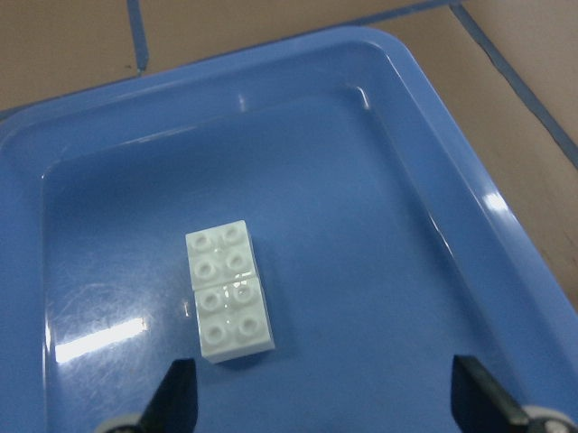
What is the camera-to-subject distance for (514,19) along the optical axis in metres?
0.311

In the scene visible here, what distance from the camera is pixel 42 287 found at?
0.232 m

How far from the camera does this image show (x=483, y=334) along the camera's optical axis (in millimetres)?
203

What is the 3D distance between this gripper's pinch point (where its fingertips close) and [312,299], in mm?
60

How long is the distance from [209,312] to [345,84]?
178 millimetres

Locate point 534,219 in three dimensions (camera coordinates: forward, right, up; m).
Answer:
(0.231, 0.133, -0.003)

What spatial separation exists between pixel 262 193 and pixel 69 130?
0.421ft

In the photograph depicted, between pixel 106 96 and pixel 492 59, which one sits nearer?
pixel 106 96

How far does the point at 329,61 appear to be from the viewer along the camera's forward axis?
0.273 meters

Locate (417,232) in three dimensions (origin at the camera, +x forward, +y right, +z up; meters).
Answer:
(0.232, 0.068, -0.010)

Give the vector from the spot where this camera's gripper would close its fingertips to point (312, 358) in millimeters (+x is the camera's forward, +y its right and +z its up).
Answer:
(44, -2, -11)

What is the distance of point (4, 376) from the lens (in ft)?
0.627

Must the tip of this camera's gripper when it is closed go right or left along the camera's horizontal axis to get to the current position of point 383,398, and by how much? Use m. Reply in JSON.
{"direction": "right", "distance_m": 0.030}

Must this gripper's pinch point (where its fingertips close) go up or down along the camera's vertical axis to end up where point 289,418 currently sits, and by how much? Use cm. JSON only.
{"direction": "down", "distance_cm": 3.4}

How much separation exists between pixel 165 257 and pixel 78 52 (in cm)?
20.4

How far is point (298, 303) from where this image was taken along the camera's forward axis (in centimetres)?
21.8

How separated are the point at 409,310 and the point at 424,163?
0.082 m

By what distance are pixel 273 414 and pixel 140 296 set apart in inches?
3.70

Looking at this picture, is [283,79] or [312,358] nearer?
[312,358]

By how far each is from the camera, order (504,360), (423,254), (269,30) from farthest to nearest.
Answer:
(269,30) → (423,254) → (504,360)

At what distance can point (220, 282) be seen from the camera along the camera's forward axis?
8.07 inches

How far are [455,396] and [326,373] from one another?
0.232 feet

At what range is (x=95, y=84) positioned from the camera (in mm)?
309

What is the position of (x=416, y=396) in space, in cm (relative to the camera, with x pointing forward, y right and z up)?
(19.2, 5.6, -8.4)

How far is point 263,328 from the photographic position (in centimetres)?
19.3

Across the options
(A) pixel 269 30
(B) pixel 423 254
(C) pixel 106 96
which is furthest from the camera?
(A) pixel 269 30

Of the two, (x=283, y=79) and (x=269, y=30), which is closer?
(x=283, y=79)
